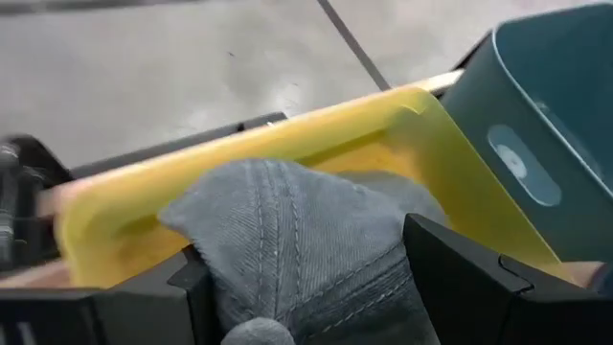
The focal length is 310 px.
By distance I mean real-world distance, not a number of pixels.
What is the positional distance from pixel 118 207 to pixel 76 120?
1205 millimetres

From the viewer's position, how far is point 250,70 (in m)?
1.436

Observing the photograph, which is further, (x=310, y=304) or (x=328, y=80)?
(x=328, y=80)

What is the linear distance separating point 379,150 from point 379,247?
0.212m

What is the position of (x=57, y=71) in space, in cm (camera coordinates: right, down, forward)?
(-95.4, -39.5, 116.8)

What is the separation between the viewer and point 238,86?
53.90 inches

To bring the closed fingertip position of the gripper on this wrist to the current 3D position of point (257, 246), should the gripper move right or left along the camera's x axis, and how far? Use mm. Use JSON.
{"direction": "left", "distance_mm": 24}

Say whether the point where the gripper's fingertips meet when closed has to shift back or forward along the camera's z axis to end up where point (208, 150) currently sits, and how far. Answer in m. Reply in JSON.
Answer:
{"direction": "forward", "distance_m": 0.078}

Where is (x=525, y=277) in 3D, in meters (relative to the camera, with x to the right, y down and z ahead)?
(0.045, 0.021, 0.064)

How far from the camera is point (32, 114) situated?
1.061 meters

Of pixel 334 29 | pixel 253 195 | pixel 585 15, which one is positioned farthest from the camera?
pixel 334 29

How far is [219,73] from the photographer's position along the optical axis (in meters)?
1.377

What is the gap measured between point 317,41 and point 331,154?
1.567 m

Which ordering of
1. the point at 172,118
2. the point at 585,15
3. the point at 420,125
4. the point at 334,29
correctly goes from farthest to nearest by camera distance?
the point at 334,29, the point at 172,118, the point at 585,15, the point at 420,125

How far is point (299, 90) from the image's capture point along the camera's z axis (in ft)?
4.789

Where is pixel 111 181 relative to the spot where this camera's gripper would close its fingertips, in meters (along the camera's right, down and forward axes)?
(-0.111, -0.016, 0.048)

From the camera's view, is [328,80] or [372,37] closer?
[328,80]

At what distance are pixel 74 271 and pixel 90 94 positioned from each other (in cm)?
130.3

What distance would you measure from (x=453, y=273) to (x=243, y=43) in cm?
161.4

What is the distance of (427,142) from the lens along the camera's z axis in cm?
26.8

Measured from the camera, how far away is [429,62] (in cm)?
188.1

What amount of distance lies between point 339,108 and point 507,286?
184 millimetres

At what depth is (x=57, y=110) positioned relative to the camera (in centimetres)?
109.3

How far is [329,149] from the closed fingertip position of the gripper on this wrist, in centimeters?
15.7

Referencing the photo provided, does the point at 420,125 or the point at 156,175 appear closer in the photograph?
the point at 156,175

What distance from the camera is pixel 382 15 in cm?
197.1

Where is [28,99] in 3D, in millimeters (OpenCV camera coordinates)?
(-988, -268, 1082)
